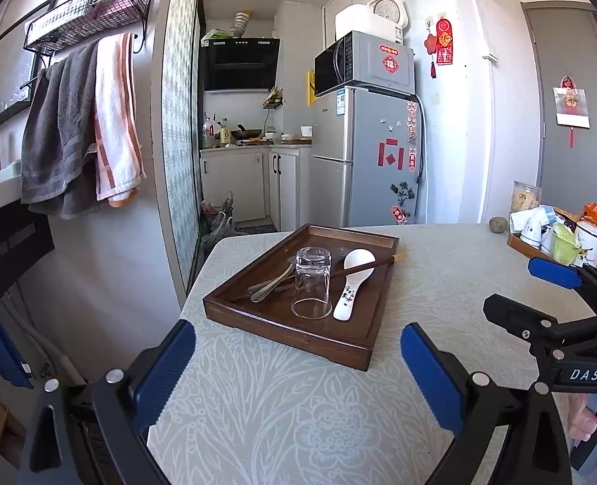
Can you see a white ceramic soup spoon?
yep
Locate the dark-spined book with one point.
I don't see the dark-spined book anywhere in the frame.
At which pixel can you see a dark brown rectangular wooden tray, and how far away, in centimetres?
<353, 341>, 19.8 cm
